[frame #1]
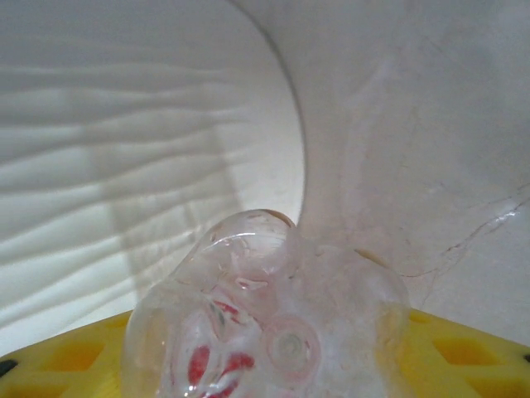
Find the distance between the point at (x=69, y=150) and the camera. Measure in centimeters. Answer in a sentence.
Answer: It's 10.8 centimeters away.
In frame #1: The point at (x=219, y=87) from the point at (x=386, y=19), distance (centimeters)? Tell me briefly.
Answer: Roughly 8.0 centimeters.
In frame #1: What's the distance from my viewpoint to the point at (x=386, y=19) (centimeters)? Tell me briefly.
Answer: Roughly 14.2 centimeters from the viewpoint.
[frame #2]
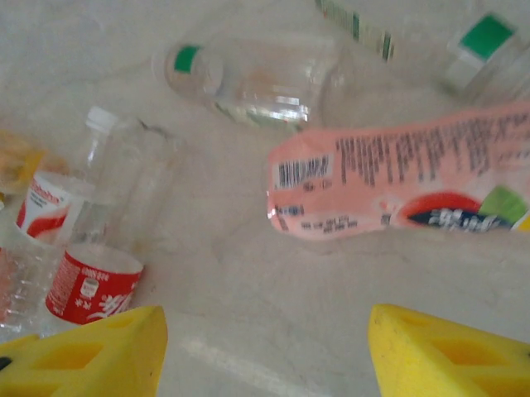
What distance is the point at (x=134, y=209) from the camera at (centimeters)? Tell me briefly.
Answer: Estimated at 30.6 centimeters.
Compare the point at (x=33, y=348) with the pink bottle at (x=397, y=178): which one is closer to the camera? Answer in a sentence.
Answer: The point at (x=33, y=348) is in front.
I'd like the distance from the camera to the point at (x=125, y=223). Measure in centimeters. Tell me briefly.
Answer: Roughly 30.7 centimeters from the viewpoint.
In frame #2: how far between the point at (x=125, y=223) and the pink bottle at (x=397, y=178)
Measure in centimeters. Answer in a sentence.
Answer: I'd say 24.5 centimeters.
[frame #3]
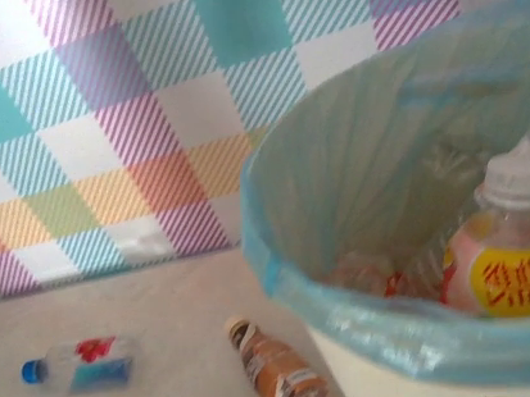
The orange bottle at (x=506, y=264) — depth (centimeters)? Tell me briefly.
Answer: Approximately 26.4 centimeters.
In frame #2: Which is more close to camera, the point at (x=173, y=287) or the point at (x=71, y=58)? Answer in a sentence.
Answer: The point at (x=173, y=287) is closest.
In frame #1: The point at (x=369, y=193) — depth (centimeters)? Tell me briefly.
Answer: Looks like 17.1 centimeters.
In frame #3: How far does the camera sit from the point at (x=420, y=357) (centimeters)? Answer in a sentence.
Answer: It's about 20.6 centimeters away.
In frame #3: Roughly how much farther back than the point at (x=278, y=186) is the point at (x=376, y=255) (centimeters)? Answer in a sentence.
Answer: It's 6.3 centimeters farther away.
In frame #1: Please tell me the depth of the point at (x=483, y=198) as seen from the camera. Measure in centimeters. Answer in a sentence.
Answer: The depth is 13.1 centimeters.
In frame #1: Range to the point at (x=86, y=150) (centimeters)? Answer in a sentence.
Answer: That's 11.2 centimeters.
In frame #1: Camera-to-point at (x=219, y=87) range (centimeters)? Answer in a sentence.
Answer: It's roughly 15.5 centimeters from the lens.
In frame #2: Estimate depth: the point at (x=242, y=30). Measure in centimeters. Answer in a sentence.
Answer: The point at (x=242, y=30) sits about 28.9 centimeters away.
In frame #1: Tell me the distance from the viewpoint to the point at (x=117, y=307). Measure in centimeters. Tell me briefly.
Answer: About 13.7 centimeters.
